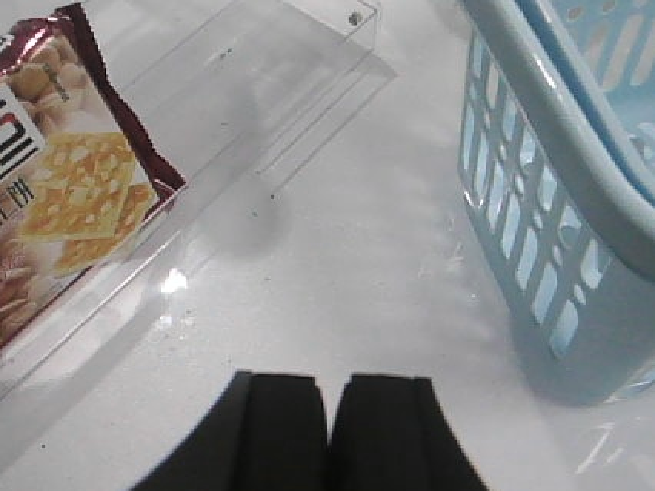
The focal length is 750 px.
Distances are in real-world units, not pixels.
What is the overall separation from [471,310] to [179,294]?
0.16 m

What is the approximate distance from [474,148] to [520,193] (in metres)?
0.06

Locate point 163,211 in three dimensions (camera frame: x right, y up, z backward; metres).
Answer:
(-0.091, 0.019, -0.421)

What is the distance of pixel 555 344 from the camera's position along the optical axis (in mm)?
350

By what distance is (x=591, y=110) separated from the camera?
0.760 feet

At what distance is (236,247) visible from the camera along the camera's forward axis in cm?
42.3

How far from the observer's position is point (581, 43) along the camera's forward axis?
1.337 feet

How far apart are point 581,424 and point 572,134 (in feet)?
0.63

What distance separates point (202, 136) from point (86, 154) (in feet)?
0.37

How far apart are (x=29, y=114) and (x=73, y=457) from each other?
0.16 meters

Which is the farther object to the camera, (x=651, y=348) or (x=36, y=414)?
(x=36, y=414)

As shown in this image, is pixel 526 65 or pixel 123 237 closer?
pixel 526 65

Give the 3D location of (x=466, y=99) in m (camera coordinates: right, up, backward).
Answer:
(0.069, 0.073, -0.378)

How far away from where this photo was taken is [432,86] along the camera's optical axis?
0.49 meters

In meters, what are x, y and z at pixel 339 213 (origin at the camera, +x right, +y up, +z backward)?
(0.007, 0.019, -0.435)

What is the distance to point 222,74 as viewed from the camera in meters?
0.49

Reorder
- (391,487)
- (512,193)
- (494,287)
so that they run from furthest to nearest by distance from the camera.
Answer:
(494,287) > (512,193) > (391,487)

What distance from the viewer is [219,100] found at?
48.1 centimetres

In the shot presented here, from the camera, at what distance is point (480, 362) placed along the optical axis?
386mm

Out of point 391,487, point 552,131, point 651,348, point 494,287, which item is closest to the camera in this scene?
point 391,487

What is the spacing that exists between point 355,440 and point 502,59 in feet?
0.64

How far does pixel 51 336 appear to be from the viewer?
0.39 meters

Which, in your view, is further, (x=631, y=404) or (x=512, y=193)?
(x=631, y=404)
